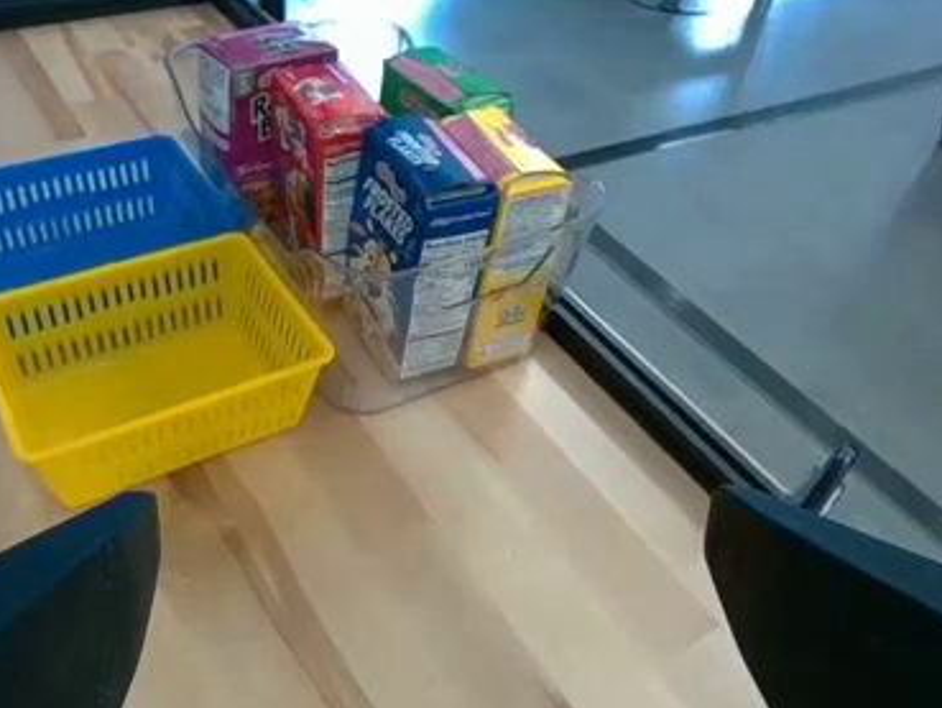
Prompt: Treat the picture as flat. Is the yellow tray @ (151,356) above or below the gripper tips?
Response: above

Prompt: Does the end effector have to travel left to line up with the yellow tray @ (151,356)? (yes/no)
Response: yes

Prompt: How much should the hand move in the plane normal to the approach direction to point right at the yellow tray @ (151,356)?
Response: 136 mm to the left, then 88 mm down

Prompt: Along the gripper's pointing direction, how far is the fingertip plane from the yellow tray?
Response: 349 mm

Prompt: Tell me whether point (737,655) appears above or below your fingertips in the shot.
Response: below

